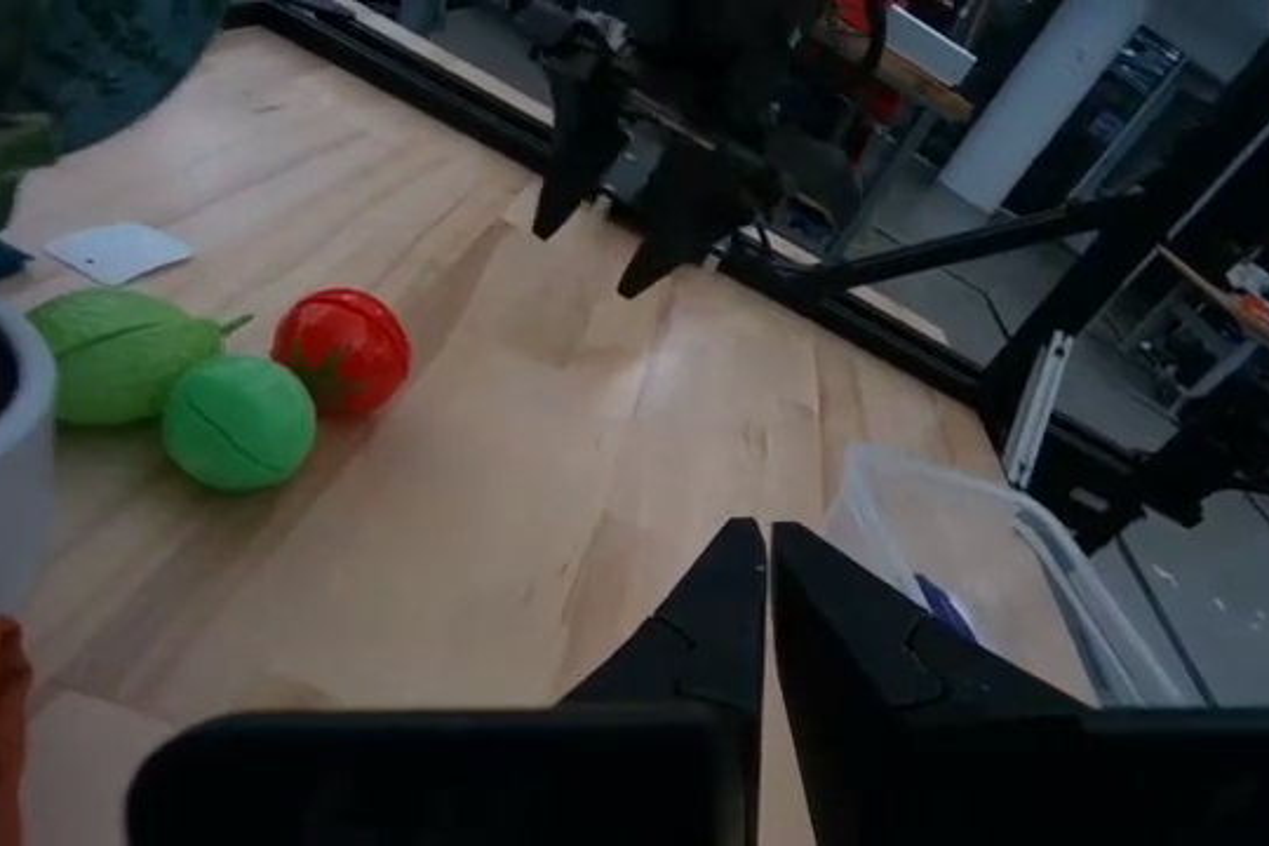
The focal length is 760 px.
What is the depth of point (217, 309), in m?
0.351
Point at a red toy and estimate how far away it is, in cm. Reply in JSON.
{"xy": [341, 348], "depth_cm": 30.9}
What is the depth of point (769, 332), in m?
0.653
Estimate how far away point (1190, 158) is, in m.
0.619
